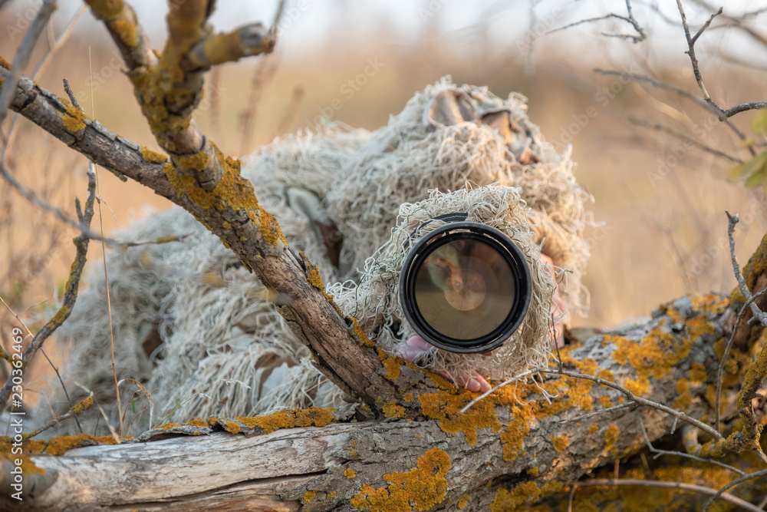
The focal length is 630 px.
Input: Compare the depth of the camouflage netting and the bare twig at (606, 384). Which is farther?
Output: The camouflage netting.
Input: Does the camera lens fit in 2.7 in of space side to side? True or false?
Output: False.
